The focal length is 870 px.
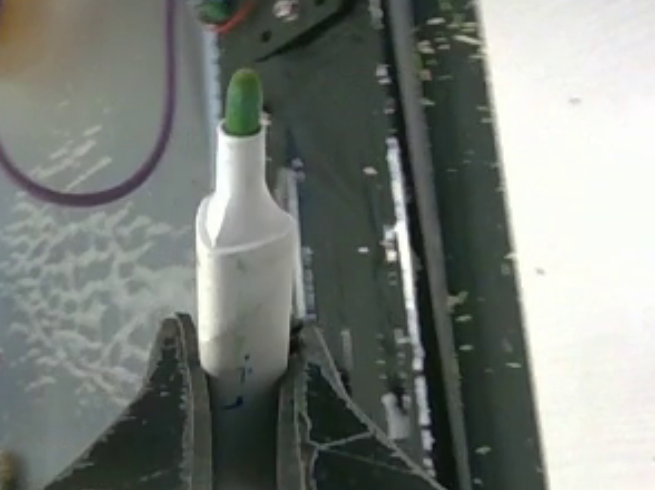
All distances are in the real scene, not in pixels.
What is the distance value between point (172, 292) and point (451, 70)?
0.649 ft

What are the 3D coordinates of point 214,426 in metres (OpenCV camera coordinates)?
(-0.013, 0.020, 0.097)

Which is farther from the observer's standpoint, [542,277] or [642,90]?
[542,277]

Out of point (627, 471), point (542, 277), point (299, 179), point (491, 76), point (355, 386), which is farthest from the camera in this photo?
point (299, 179)

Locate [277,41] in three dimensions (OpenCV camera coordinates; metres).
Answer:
(-0.024, -0.098, 0.416)

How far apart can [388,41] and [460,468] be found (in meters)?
0.180

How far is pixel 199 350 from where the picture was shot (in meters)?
0.120

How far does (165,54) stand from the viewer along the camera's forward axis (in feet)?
1.662

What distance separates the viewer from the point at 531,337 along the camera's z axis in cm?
30.7

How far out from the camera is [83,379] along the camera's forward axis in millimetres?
537

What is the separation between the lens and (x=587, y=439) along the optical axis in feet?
0.944

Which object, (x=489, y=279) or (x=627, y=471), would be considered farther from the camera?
(x=489, y=279)

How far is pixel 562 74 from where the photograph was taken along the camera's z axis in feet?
1.018

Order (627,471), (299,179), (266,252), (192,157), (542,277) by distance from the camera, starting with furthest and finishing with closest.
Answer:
(192,157) > (299,179) > (542,277) > (627,471) > (266,252)

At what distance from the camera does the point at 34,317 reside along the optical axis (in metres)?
0.602

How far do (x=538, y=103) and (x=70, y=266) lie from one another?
1.177ft

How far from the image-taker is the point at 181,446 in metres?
0.091

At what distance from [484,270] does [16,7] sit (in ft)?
1.690

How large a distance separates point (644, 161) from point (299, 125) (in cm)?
17.0

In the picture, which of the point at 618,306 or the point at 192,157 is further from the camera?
the point at 192,157

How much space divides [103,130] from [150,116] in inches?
2.29

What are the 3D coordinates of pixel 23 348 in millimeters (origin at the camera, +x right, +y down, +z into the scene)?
(-219, 75, 612)

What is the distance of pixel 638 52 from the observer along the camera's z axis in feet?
0.950
